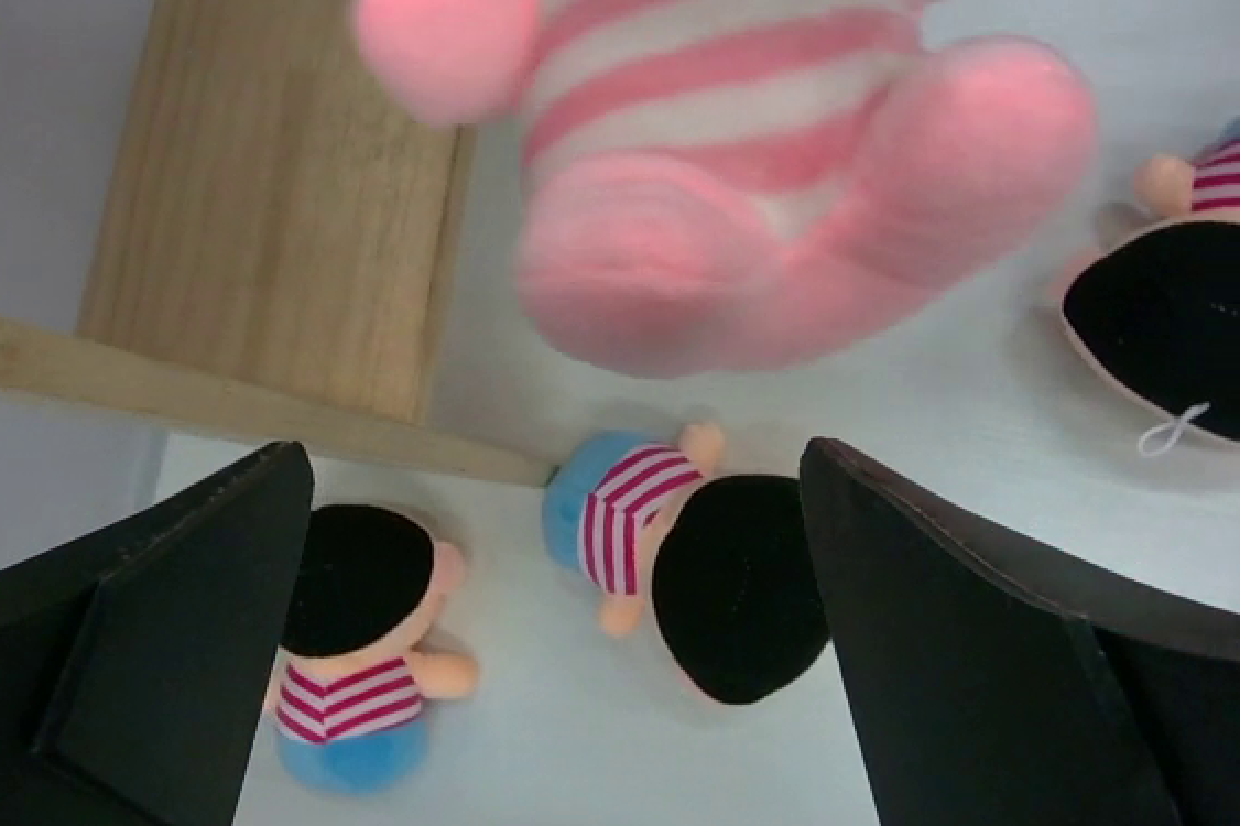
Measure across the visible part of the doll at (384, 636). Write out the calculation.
Actual size ≈ 15.5 cm
Opposite edges: (348, 791), (412, 521)
Size in the image = sqrt((412 - 348)^2 + (791 - 521)^2) = 277 px
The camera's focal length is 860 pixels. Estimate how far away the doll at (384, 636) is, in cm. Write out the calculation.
Distance from the camera = focal length * actual size / size in the image = 860 * 15.5 / 277 = 48.1 cm
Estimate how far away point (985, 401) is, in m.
0.467
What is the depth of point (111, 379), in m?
0.211
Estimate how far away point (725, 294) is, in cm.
13.5
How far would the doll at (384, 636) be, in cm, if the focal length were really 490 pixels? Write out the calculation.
Distance from the camera = focal length * actual size / size in the image = 490 * 15.5 / 277 = 27.4 cm
